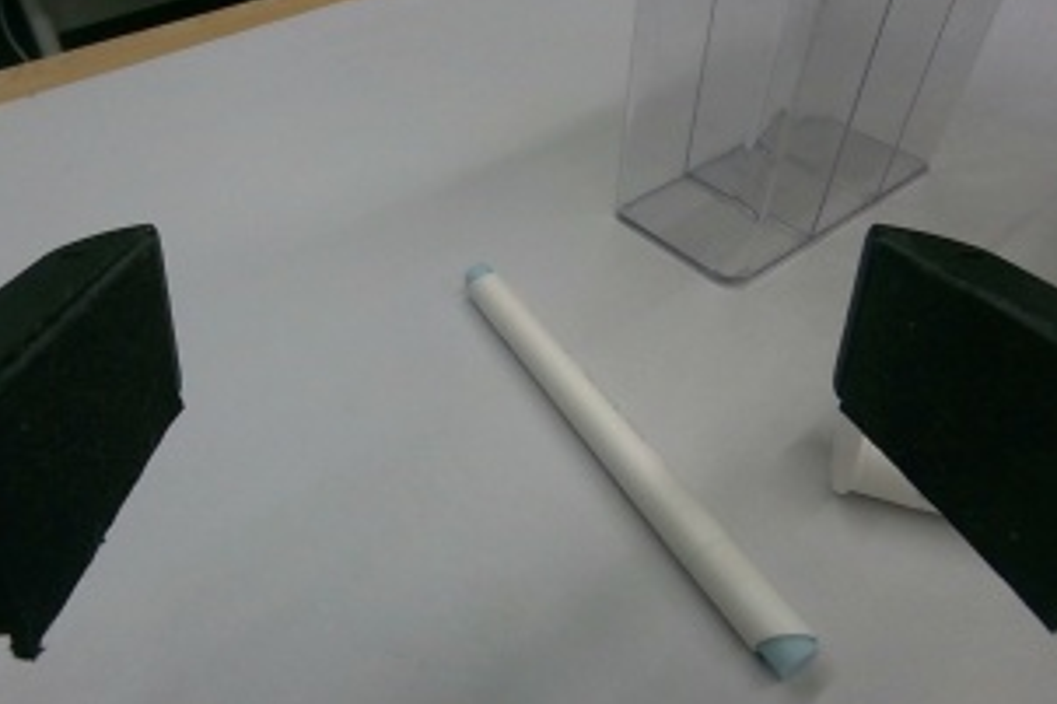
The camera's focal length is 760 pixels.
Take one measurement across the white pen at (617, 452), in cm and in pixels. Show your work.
True size ≈ 14.4 cm
Endpoints: (466, 279), (802, 664)
Size in pixels = √((802 - 466)² + (664 - 279)²) = 511 px
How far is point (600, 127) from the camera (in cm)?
34.7
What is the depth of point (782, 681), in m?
0.163
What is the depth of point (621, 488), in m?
0.199
